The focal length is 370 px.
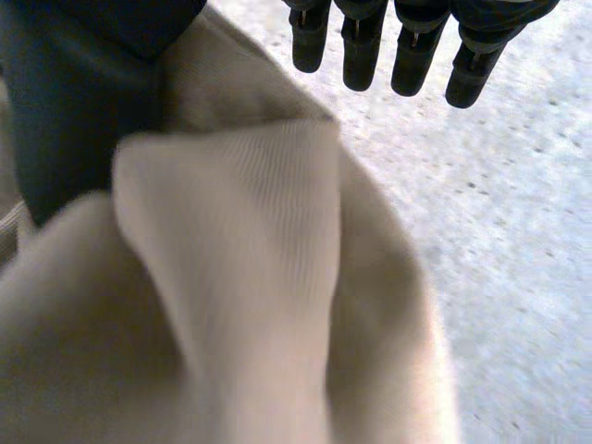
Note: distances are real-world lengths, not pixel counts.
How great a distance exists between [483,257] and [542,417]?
21.6 cm

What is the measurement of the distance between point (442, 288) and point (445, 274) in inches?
0.75

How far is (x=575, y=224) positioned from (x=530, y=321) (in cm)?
14.8

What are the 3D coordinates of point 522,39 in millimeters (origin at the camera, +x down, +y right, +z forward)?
(-262, 334, 526)

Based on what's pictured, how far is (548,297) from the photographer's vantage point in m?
0.483

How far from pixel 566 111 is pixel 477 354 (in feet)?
1.193

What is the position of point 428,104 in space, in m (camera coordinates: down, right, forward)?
(-0.163, 0.195, 0.520)

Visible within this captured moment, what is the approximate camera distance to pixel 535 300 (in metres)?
0.484

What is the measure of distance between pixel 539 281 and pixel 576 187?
0.142 metres

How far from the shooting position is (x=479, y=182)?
1.655 feet

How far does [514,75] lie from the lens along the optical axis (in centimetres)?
52.0

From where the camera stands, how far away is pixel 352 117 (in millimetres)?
521

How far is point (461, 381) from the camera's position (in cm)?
47.5

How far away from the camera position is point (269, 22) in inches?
21.33

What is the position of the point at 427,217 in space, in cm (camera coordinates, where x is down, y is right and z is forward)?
(-0.2, 18.6, 50.2)

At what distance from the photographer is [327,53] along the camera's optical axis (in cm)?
53.2

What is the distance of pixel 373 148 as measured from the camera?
1.690 ft

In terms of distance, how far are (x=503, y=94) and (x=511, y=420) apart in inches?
17.43
